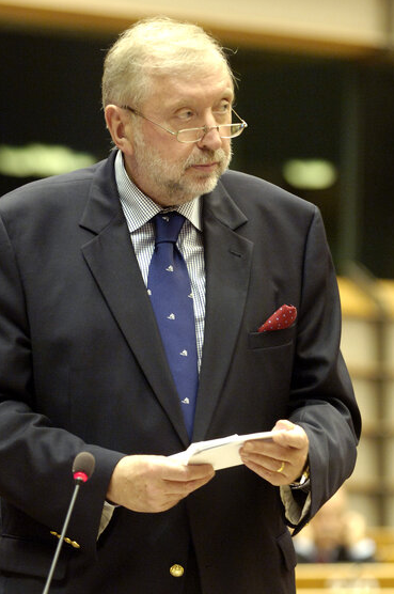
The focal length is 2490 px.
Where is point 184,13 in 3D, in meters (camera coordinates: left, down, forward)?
(0.09, -1.88, 16.59)

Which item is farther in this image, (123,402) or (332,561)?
(332,561)

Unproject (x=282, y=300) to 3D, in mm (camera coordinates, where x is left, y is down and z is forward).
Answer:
(-154, 7, 4499)

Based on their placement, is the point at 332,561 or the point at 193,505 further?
the point at 332,561

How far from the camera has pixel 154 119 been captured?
4.35m

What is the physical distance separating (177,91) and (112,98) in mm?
273

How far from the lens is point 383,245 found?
1951 centimetres

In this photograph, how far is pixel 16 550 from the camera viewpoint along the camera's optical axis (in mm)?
4151

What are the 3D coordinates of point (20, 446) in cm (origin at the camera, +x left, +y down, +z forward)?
(28, 24, 399)

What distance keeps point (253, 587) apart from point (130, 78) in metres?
0.93

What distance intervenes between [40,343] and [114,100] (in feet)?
1.76

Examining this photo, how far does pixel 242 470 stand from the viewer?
4.31 metres

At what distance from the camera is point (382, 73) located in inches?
747

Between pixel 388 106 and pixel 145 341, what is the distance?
15294 mm

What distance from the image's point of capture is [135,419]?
4.16 metres

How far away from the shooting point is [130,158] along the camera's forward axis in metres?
4.55

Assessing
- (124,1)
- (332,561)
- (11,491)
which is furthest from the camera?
(124,1)

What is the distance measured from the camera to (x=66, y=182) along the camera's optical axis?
15.0ft

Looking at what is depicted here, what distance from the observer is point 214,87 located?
4.30m

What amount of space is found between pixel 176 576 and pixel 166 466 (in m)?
0.41

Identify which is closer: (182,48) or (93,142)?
(182,48)

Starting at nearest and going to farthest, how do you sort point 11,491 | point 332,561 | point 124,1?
point 11,491, point 332,561, point 124,1

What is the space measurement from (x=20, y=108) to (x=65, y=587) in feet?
44.5
